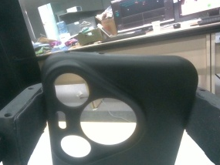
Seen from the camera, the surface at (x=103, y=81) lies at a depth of 8 centimetres.
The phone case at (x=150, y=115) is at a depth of 8 centimetres.
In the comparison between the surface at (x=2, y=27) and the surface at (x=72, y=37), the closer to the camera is the surface at (x=2, y=27).
